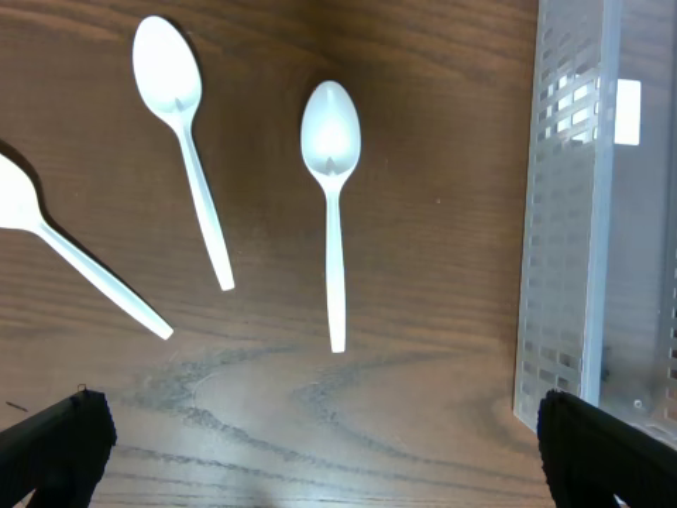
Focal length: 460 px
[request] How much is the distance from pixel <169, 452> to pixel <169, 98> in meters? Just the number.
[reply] 0.220
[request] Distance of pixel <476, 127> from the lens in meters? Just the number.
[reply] 0.313
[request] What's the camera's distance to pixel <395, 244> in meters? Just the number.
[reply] 0.304
